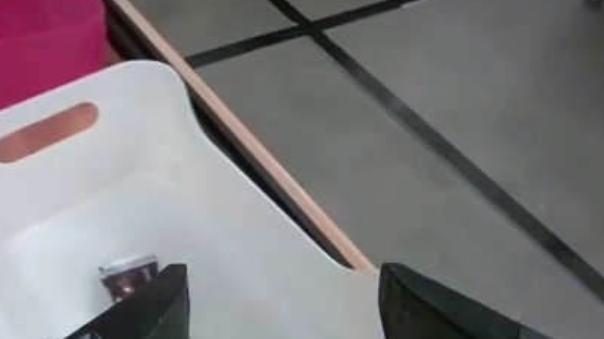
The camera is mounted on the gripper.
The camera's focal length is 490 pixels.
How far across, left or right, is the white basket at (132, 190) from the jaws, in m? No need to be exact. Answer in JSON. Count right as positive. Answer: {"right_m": -0.08}
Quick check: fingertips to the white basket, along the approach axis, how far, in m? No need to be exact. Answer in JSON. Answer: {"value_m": 0.19}
